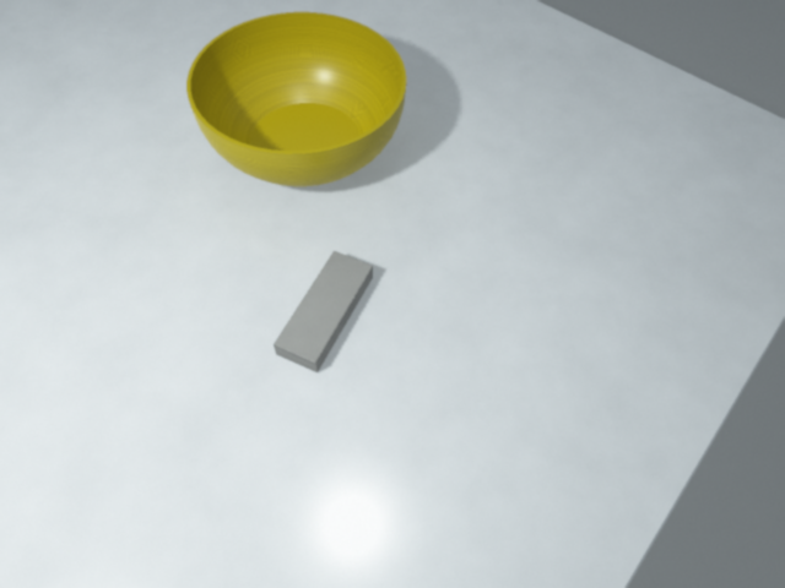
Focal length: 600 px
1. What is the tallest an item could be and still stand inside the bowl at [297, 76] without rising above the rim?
approx. 83 millimeters
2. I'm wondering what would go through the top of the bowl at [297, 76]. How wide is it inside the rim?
approx. 207 millimeters
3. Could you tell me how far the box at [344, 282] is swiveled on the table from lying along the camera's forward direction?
approx. 22°
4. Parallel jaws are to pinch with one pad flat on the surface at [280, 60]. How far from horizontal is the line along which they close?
approx. 29°
